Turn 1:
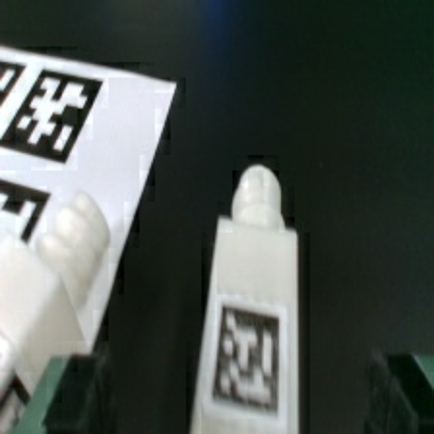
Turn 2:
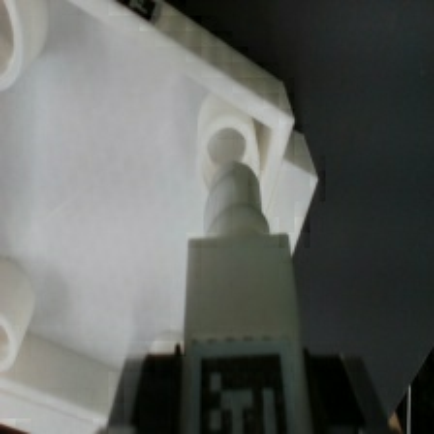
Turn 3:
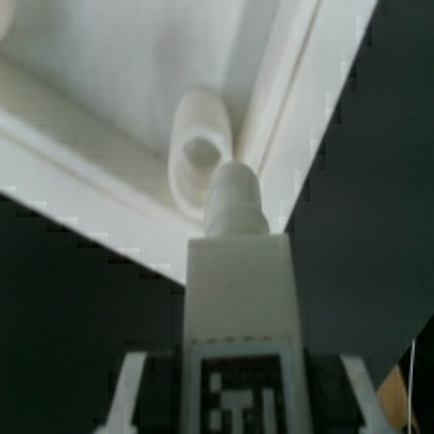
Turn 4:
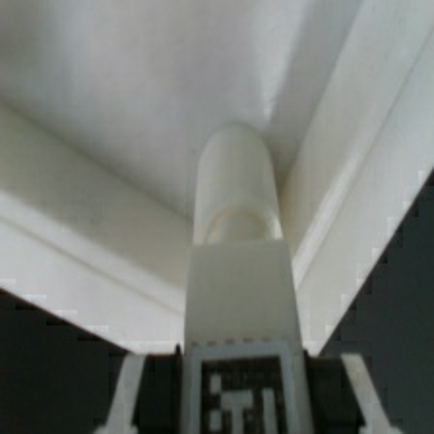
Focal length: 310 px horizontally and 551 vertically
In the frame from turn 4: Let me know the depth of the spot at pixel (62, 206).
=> Around 106 mm
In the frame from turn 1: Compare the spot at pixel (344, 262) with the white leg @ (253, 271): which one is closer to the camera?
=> The white leg @ (253, 271)
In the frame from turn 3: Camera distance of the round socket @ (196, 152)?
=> Around 170 mm
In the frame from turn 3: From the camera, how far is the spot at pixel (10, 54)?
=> Around 154 mm
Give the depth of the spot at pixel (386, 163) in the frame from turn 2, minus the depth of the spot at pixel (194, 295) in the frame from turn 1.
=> 49 mm
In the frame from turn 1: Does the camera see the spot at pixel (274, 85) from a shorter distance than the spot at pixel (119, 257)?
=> No
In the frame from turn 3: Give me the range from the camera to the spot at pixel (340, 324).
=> Around 231 mm
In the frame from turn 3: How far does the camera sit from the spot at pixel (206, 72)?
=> Around 161 mm
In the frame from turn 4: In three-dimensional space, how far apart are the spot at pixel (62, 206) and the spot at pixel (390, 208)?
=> Around 112 mm
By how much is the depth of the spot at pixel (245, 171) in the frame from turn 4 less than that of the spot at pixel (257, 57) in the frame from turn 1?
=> 118 mm
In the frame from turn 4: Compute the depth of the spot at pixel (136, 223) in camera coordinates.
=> Around 118 mm
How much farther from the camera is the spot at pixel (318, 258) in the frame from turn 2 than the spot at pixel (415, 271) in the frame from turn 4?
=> 60 mm
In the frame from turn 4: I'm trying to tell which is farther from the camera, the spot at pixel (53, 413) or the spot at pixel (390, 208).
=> The spot at pixel (53, 413)
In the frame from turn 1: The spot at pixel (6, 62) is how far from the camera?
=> Around 225 mm
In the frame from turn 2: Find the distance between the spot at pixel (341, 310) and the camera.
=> Around 228 mm
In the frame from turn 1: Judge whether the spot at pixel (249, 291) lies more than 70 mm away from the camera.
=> Yes
